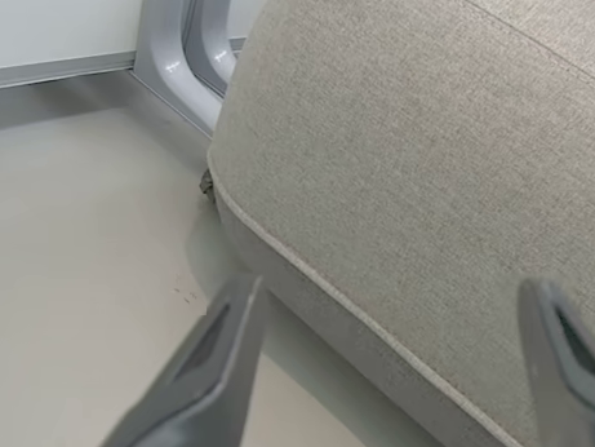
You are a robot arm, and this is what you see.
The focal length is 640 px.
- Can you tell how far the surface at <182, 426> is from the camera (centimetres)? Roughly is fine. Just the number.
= 8
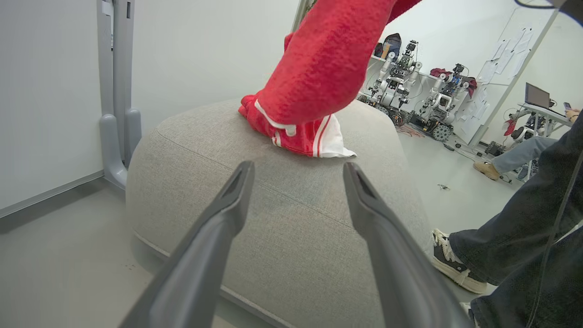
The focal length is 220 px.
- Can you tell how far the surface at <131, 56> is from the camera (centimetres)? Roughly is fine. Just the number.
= 54
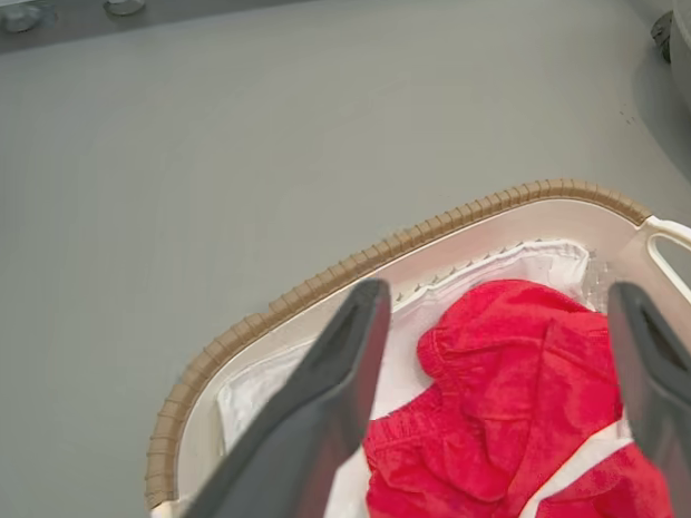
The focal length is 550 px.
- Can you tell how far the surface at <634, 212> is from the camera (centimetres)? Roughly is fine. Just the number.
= 29
